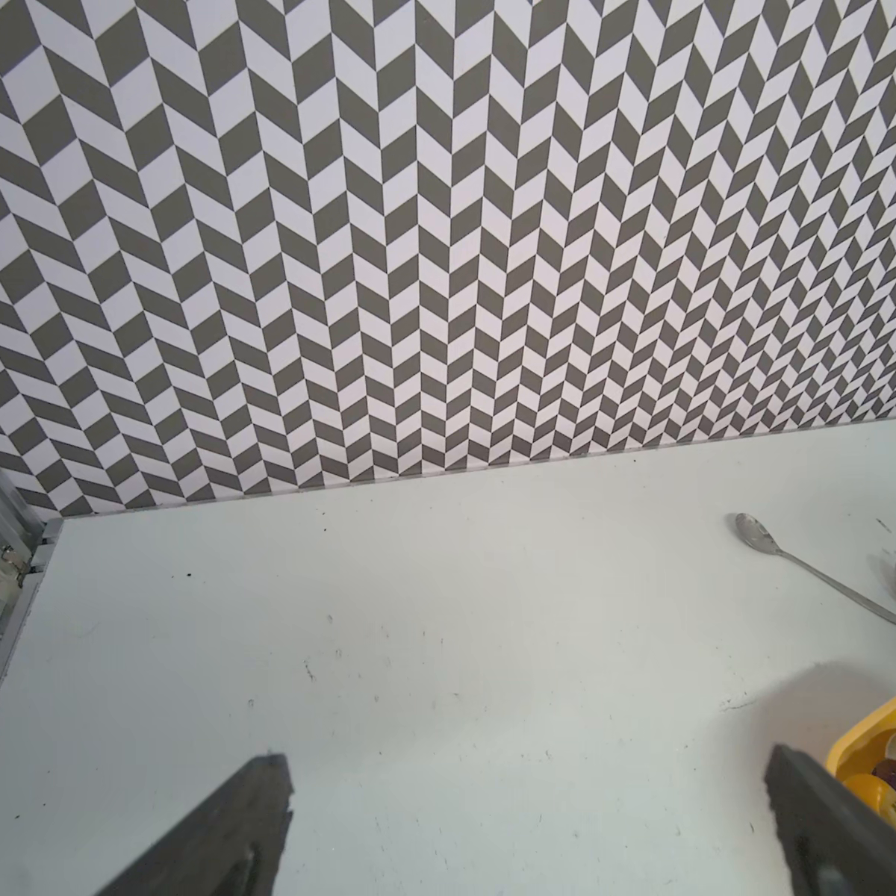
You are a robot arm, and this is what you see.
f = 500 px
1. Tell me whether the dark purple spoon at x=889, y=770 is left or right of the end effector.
right
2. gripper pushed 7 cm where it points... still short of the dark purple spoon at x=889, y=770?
yes
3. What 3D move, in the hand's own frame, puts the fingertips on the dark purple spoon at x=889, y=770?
right 27.8 cm, down 24.4 cm, forward 16.1 cm
